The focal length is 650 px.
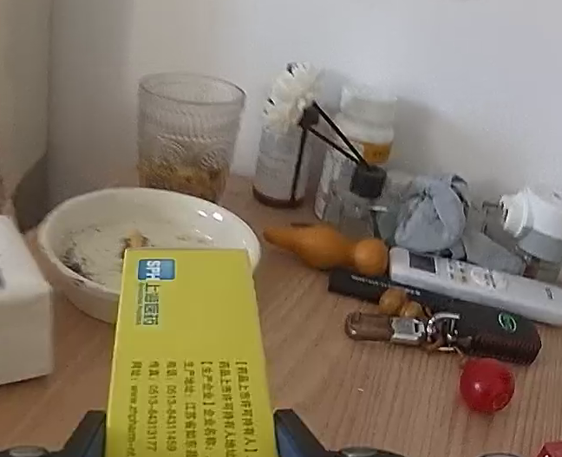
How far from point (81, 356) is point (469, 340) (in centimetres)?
23.3

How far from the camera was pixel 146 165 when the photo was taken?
470 millimetres

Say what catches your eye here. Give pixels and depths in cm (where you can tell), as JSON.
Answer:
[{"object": "long yellow medicine box", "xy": [187, 392], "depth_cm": 12.8}, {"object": "red ball", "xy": [486, 385], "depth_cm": 33.9}, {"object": "remote", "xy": [479, 279], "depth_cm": 44.7}, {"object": "white bowl", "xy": [88, 246], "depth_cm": 41.0}, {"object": "glass", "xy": [190, 133]}, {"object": "wooden nightstand", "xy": [349, 418], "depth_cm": 32.6}]

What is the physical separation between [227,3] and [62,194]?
0.27m

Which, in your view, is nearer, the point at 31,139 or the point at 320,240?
the point at 320,240

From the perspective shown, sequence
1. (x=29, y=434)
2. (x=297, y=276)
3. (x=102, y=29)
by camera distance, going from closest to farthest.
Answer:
(x=29, y=434) < (x=297, y=276) < (x=102, y=29)

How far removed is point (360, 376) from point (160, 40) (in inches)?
14.09

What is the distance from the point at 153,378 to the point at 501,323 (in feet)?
1.08

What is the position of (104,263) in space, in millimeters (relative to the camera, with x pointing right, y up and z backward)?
(-112, -22, -401)

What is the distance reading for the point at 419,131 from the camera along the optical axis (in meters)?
0.53

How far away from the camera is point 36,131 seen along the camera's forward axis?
0.59 m

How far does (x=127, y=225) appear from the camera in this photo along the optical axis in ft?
1.43

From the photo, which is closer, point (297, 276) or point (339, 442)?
point (339, 442)

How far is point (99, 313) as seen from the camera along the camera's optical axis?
34.9 cm

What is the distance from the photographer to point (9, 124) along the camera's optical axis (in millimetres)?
540

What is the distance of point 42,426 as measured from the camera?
10.92 inches

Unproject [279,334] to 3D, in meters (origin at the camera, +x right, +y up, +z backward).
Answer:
(0.000, -0.062, -0.380)

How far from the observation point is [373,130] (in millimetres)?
488
